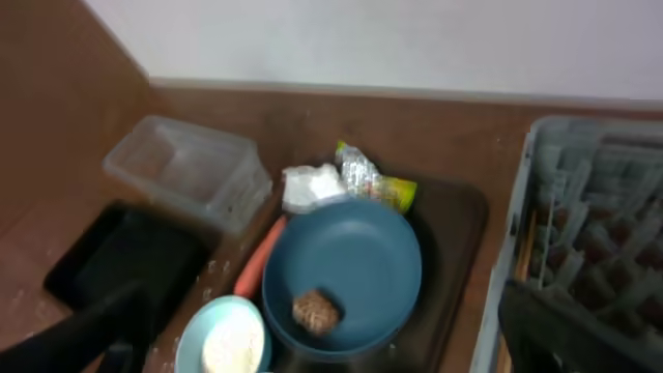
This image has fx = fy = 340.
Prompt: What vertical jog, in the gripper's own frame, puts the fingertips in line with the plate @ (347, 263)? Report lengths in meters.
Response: down by 0.217

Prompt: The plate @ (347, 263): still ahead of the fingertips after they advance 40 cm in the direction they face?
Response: No

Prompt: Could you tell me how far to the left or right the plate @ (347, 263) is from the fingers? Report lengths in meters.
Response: right by 0.024

